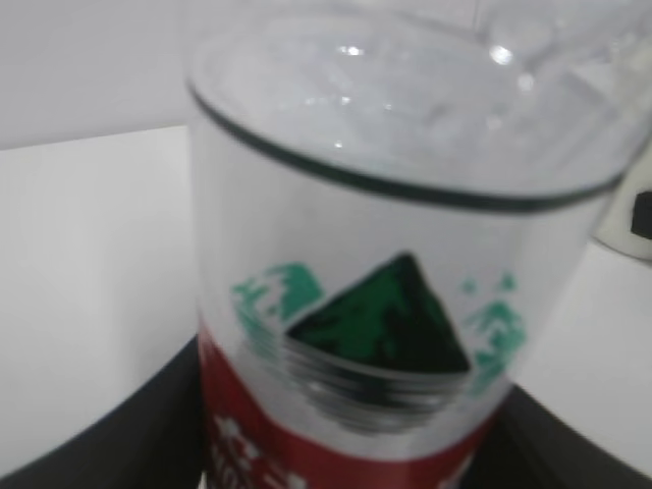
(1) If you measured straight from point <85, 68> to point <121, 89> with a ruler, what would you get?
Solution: It comes to 2.2 centimeters.
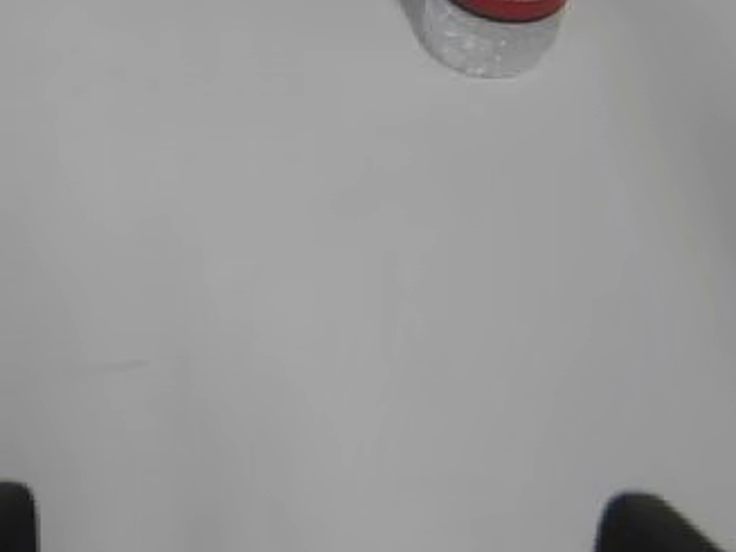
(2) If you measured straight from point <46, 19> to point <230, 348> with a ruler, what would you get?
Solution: It comes to 19.0 centimeters.
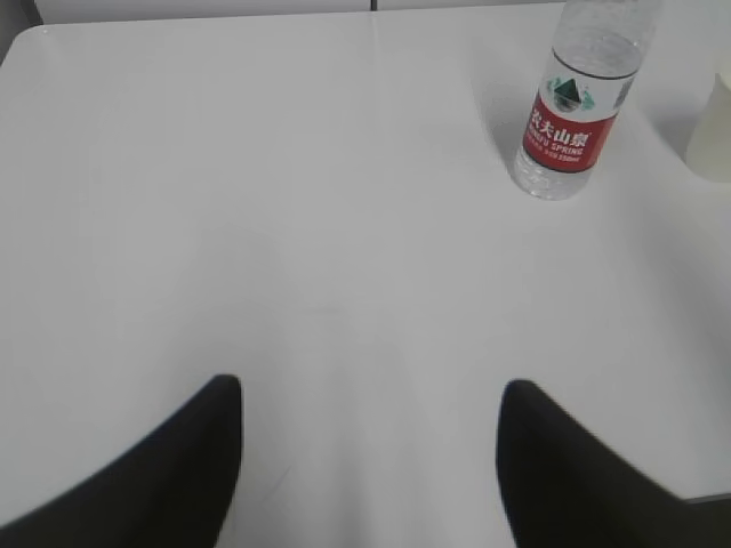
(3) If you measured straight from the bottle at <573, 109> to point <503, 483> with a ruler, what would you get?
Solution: It comes to 34.0 centimeters.
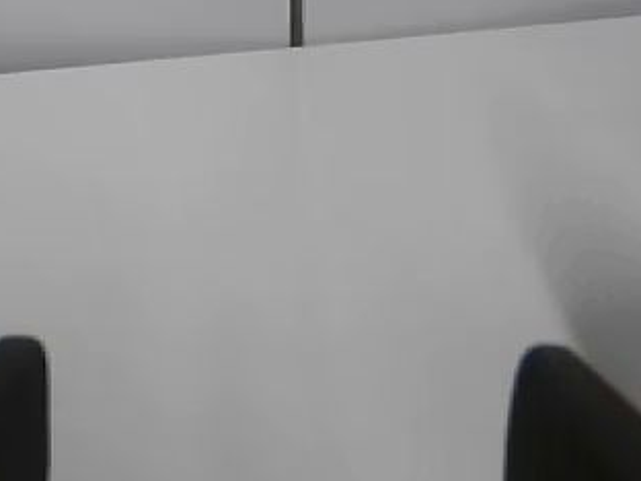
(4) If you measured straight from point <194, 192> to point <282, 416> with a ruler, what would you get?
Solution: It comes to 13.6 centimeters.
